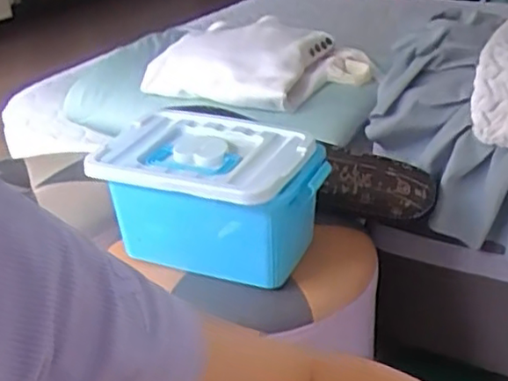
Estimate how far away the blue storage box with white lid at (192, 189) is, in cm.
78.4
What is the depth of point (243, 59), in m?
1.05
